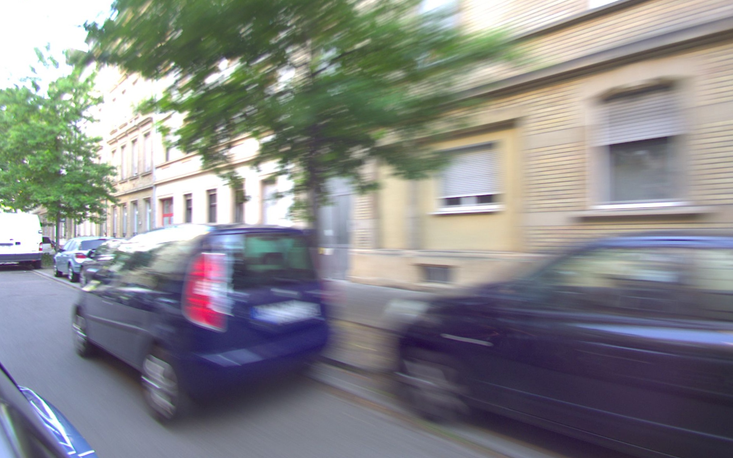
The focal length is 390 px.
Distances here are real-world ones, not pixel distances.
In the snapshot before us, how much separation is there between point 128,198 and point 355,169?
68.9 feet

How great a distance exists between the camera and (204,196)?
16.7 metres

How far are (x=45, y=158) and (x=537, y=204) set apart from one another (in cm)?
2073

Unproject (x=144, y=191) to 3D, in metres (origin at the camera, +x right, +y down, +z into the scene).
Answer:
(-12.39, -2.05, 21.39)

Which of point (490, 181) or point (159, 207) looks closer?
point (490, 181)

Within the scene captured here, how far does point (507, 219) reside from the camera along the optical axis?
7.92m

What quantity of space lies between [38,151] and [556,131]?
23.7 meters

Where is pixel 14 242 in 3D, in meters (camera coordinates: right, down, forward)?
(-15.33, 0.58, 16.59)

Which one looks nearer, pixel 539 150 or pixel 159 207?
pixel 539 150

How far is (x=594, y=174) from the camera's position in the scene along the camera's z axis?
6.70 meters

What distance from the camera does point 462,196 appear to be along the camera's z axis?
8.78 metres

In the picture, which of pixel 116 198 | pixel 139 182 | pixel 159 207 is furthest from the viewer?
pixel 116 198

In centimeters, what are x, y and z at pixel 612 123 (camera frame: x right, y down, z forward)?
(426, -176, 673)

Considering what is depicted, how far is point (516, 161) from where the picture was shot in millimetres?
7767

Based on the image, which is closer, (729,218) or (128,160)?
(729,218)

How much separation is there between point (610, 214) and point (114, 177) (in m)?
23.5

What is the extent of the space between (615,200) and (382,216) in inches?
202

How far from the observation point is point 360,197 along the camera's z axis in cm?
899

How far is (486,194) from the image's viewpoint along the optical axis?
845 cm

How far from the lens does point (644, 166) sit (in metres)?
6.64

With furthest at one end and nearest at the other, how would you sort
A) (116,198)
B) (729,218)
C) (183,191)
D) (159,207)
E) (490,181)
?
(116,198)
(159,207)
(183,191)
(490,181)
(729,218)

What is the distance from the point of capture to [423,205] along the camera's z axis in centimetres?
924

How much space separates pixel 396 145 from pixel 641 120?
4.05m
